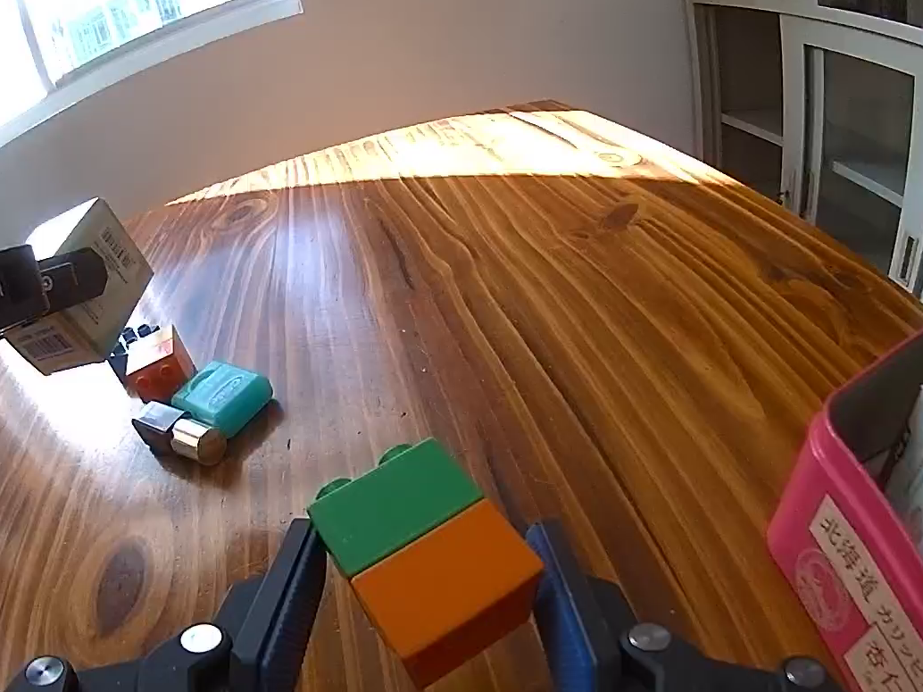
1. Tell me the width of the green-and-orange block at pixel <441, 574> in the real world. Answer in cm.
3.0 centimetres
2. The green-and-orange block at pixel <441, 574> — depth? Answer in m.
0.095 metres
